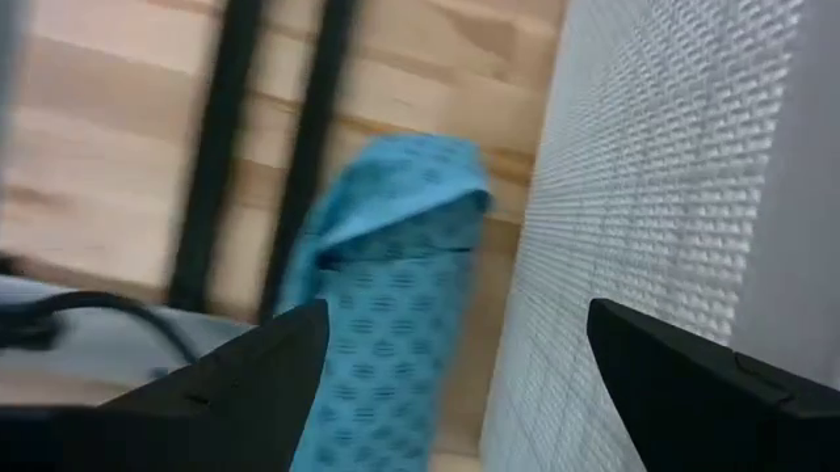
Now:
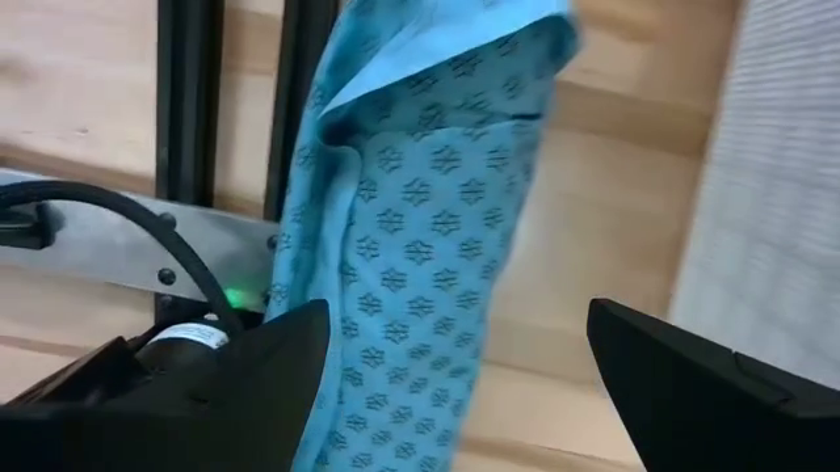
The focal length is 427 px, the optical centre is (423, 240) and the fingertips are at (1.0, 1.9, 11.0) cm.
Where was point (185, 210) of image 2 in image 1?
[184, 315]
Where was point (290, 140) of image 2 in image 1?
[279, 260]
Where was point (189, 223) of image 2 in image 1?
[186, 326]
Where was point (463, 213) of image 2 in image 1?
[417, 319]
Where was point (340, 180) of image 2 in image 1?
[322, 292]
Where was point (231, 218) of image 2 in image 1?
[224, 322]
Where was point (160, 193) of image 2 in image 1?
[164, 302]
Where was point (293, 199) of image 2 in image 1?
[284, 307]
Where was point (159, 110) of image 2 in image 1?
[173, 237]
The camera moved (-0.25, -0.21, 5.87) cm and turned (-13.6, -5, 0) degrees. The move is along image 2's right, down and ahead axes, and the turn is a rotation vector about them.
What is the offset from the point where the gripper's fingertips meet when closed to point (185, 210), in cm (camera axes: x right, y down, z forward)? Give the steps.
Match in image 1: (184, 315)
Lens distortion: small
Corrected for the turn = (184, 315) rotated by (13.6, 5, 0) degrees = (233, 212)
Disparity in x = 233 - 185 = 48 px
Pixels from centre = 233 - 423 = -190 px
Depth = (focal length * move right - pixels from centre * move ahead) / disparity = (427 * (-0.25) - (-190) * 5.87) / 48 = (-106.75 - (-1115.3)) / 48 = 1008.55 / 48 = 21.0 cm
Right of the camera = (x - centre x) * depth / focal length = (185 - 423) * 21.0 / 427 = -11.7 cm
Down from the camera = (y - centre y) * depth / focal length = (210 - 240) * 21.0 / 427 = -1.5 cm
From the fingertips = (right, down, depth) - fingertips = (-11.7, -1.5, 21.0) - (1.0, 1.9, 11.0) = (-12.7, -3.4, 10.0) cm
Would the fingertips close on that exact spot? no
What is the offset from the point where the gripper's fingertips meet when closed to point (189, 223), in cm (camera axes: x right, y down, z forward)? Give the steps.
Match in image 1: (186, 326)
Lens distortion: small
Corrected for the turn = (186, 326) rotated by (13.6, 5, 0) degrees = (236, 222)
Disparity in x = 236 - 189 = 47 px
Pixels from centre = 236 - 423 = -187 px
Depth = (focal length * move right - pixels from centre * move ahead) / disparity = (427 * (-0.25) - (-187) * 5.87) / 47 = (-106.75 - (-1097.69)) / 47 = 990.94 / 47 = 21.1 cm
Right of the camera = (x - centre x) * depth / focal length = (189 - 423) * 21.1 / 427 = -11.6 cm
Down from the camera = (y - centre y) * depth / focal length = (223 - 240) * 21.1 / 427 = -0.8 cm
From the fingertips = (right, down, depth) - fingertips = (-11.6, -0.8, 21.1) - (1.0, 1.9, 11.0) = (-12.6, -2.7, 10.1) cm
Would the fingertips close on that exact spot? no
